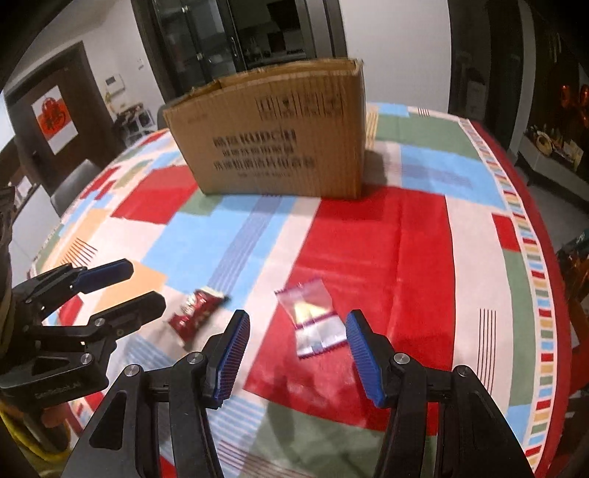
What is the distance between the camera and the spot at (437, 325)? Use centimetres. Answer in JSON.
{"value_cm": 15.7}
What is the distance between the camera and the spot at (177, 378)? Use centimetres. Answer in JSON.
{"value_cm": 6.3}
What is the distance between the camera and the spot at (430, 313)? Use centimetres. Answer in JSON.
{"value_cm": 16.5}
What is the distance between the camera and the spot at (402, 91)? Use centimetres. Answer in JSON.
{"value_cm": 95.8}
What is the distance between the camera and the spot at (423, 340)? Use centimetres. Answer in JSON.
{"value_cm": 15.3}
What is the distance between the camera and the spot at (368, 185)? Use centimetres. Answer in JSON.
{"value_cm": 27.5}
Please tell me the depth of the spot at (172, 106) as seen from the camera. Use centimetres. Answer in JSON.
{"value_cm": 21.7}
